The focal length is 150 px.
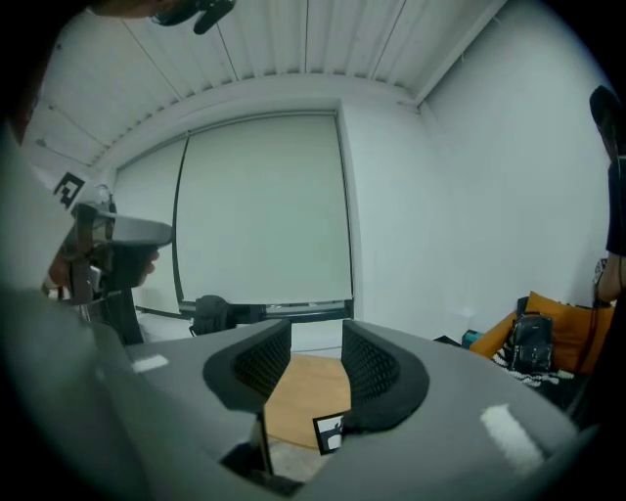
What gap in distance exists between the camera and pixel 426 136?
3.669 feet

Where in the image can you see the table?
(303, 391)

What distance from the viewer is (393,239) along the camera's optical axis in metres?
1.051

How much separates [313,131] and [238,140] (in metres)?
0.782

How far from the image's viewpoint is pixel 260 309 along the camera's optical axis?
1.253 m

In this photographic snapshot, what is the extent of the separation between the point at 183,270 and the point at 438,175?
8.776ft

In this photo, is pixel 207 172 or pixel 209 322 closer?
pixel 209 322

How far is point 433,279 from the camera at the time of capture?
105.8 cm

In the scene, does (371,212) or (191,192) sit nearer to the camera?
(371,212)

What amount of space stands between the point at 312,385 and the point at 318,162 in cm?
157.8

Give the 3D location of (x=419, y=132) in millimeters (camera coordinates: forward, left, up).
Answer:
(1115, -1094, 1209)

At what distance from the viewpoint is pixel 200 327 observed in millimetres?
944

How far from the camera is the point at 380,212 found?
41.46 inches

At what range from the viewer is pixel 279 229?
1215mm

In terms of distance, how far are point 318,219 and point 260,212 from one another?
1.648 ft

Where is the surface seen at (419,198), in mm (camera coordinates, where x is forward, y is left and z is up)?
(1076, -895, 425)

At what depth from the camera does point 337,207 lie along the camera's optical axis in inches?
48.96

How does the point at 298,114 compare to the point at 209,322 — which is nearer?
the point at 209,322
